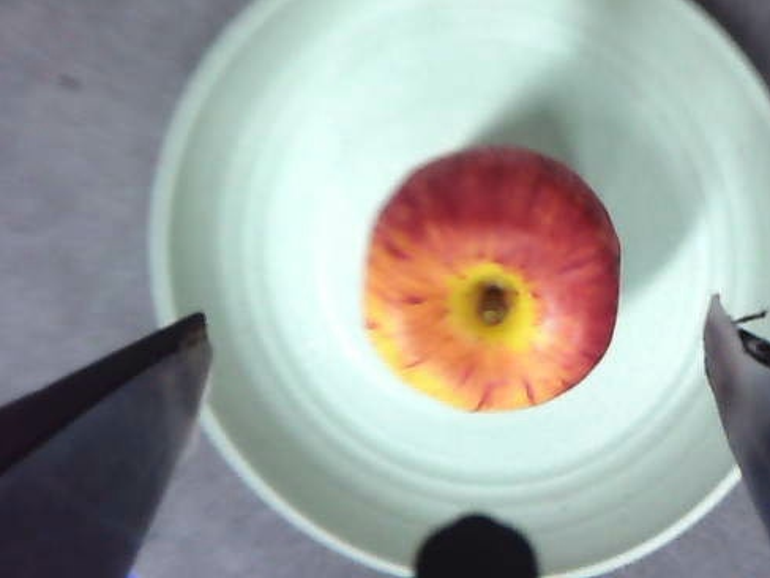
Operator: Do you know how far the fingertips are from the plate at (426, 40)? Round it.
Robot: 0.12 meters.
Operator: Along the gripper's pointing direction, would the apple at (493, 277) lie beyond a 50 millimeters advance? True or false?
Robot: False.
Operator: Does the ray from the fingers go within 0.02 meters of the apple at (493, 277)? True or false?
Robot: True.
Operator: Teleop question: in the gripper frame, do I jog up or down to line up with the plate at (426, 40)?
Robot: Up.
